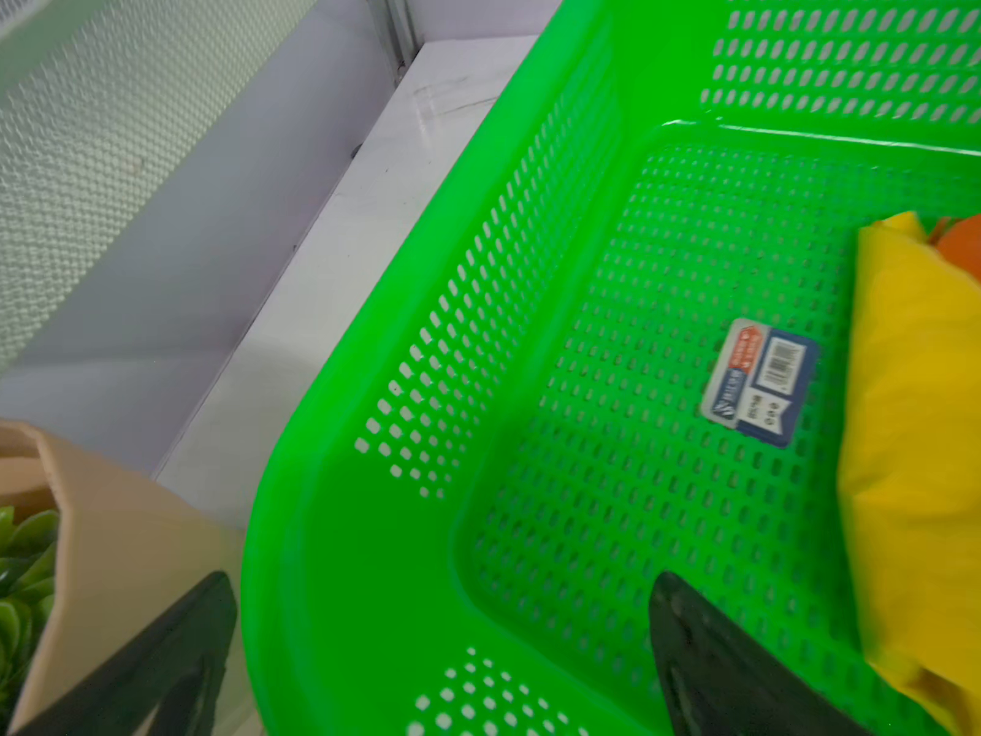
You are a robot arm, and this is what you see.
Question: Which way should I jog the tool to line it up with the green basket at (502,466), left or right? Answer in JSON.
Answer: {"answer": "right"}

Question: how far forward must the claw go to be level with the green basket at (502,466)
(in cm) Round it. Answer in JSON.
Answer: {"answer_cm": 10}

